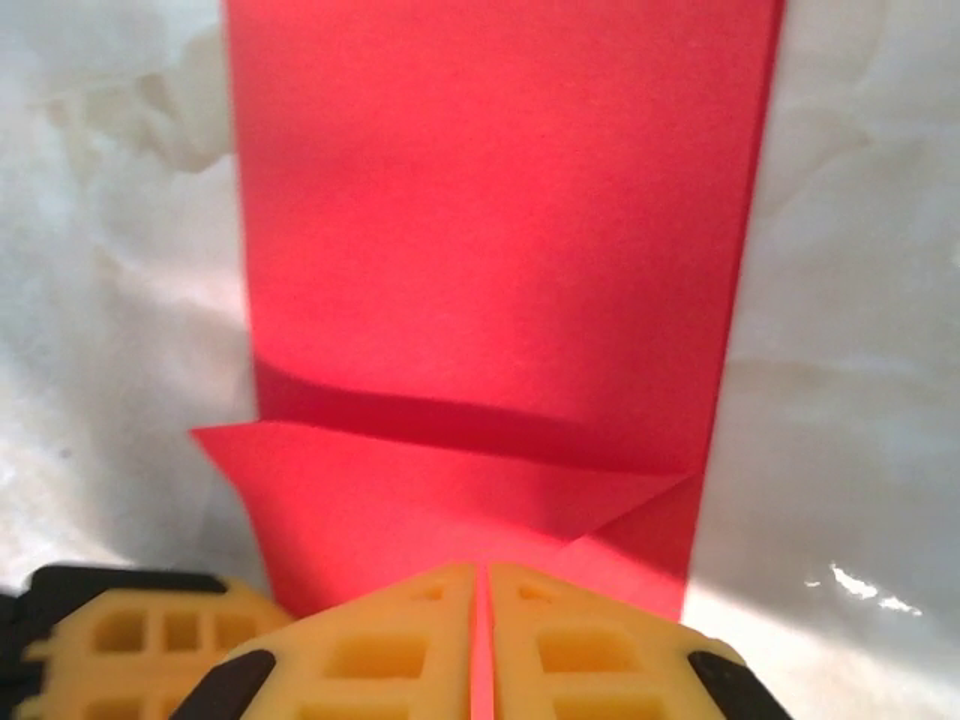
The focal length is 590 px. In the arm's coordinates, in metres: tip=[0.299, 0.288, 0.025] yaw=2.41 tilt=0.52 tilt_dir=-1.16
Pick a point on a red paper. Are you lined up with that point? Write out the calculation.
Red paper: pixel (498, 188)
Going straight down, the gripper lands at: (529, 536)
Offset right in the picture ≈ -0.004 m
Offset up in the picture ≈ 0.062 m
Picture right, in the arm's axes = (cos(yaw), sin(yaw)) = (cos(2.41), sin(2.41)) = (-0.744, 0.668)
Picture up, in the arm's axes = (-sin(yaw), cos(yaw)) = (-0.668, -0.744)
Move = offset right · picture right + offset up · picture up = -0.004 · (-0.744, 0.668) + 0.062 · (-0.668, -0.744) = (-0.038, -0.049) m
Target = tip + move = (0.299, 0.288) + (-0.038, -0.049) = (0.261, 0.239) m
Distance to move = √((-0.038)² + (-0.049)²) = 0.062 m
Lined up (within 0.02 m)? 0.062 ≥ 0.02, so no
